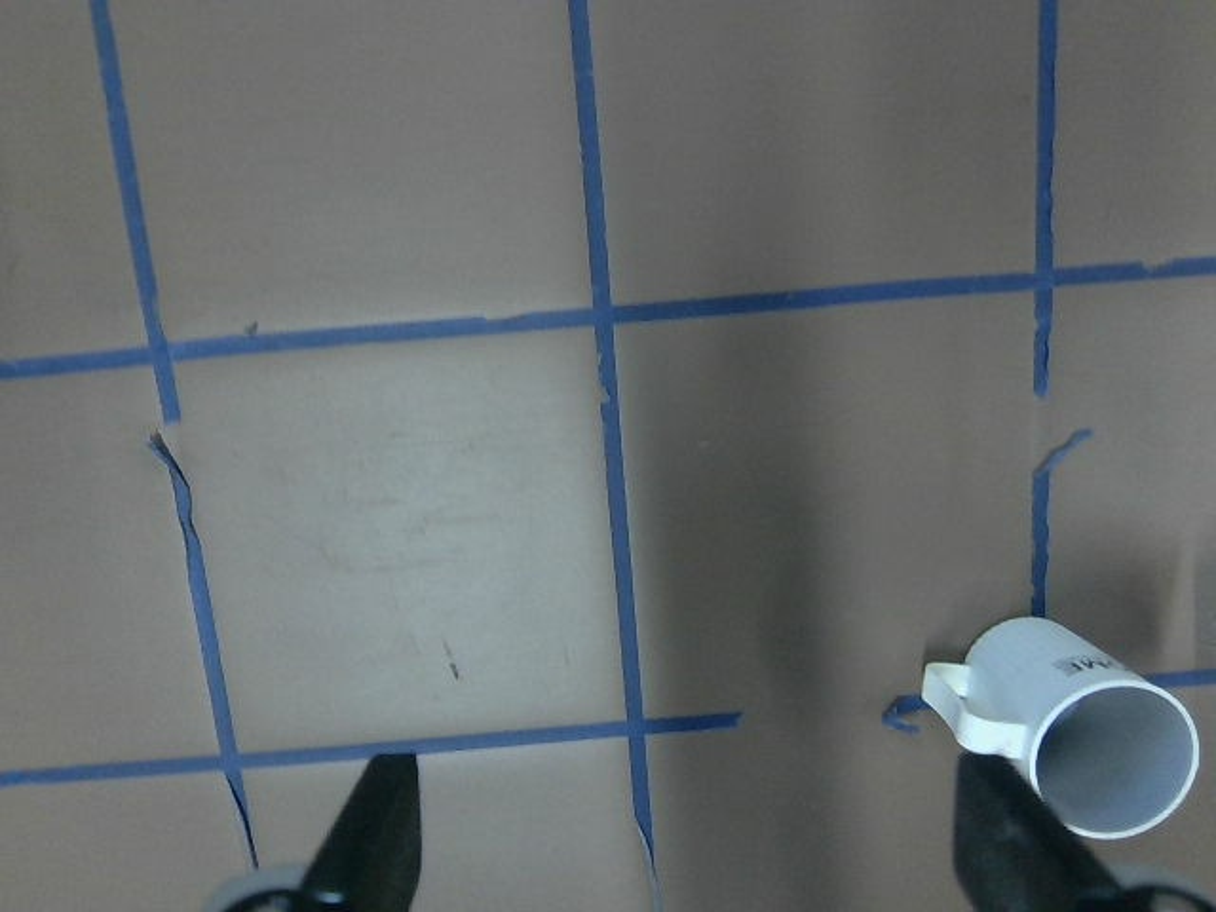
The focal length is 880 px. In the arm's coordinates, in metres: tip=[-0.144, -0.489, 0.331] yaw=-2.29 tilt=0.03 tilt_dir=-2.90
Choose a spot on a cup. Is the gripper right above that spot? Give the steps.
Cup: pixel (1099, 740)
Going straight down, the gripper lands at: (624, 482)
Offset right in the image ≈ 0.255 m
Offset up in the image ≈ -0.142 m
Image right, in the arm's axes = (cos(yaw), sin(yaw)) = (cos(-2.29), sin(-2.29)) = (-0.659, -0.752)
Image up, in the arm's axes = (-sin(yaw), cos(yaw)) = (0.752, -0.659)
Move = offset right · image right + offset up · image up = 0.255 · (-0.659, -0.752) + (-0.142) · (0.752, -0.659) = (-0.275, -0.098) m
Target = tip + move = (-0.144, -0.489) + (-0.275, -0.098) = (-0.419, -0.587) m
Distance to move = √((-0.275)² + (-0.098)²) = 0.292 m
Lined up (within 0.02 m)? 0.292 ≥ 0.02, so no
